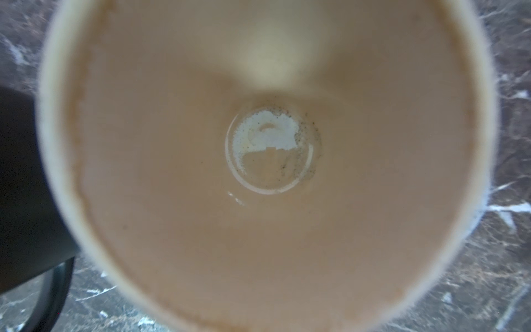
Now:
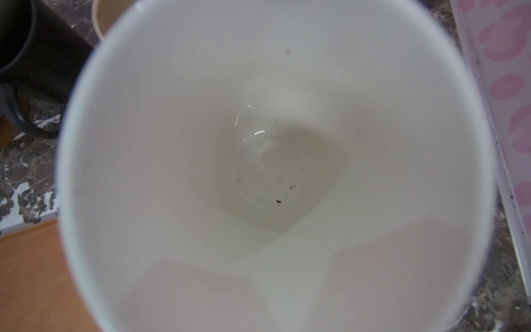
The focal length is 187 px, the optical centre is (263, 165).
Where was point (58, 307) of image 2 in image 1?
out of view
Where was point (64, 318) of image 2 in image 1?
out of view
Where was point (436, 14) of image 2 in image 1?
out of view
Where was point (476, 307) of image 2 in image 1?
out of view
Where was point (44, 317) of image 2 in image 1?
out of view
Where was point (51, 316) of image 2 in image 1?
out of view
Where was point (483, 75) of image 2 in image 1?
out of view
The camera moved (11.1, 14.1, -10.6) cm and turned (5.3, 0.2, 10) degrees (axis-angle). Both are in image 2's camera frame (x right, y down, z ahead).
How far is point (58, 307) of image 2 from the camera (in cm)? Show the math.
Match in image 1: out of view, so can't triangulate
Estimated depth: about 23.3 cm
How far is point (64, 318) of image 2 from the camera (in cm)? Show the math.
Match in image 1: out of view, so can't triangulate
Estimated depth: about 23.1 cm
